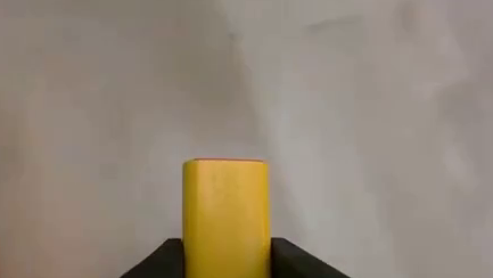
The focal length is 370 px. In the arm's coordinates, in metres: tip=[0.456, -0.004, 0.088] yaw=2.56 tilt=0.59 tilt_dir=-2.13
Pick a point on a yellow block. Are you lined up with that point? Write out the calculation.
Yellow block: pixel (227, 238)
Going straight down, the gripper lands at: (228, 251)
Gap right in the image ≈ -0.002 m
Gap up in the image ≈ 0.003 m
Image right, in the arm's axes = (cos(yaw), sin(yaw)) = (cos(2.56), sin(2.56)) = (-0.836, 0.549)
Image up, in the arm's axes = (-sin(yaw), cos(yaw)) = (-0.549, -0.836)
Move = gap right · image right + gap up · image up = -0.002 · (-0.836, 0.549) + 0.003 · (-0.549, -0.836) = (0.000, -0.004) m
Target = tip + move = (0.456, -0.004) + (0.000, -0.004) = (0.456, -0.008) m
Distance to move = √(0.000² + (-0.004)²) = 0.004 m
Lined up (within 0.02 m)? 0.004 < 0.02, so yes
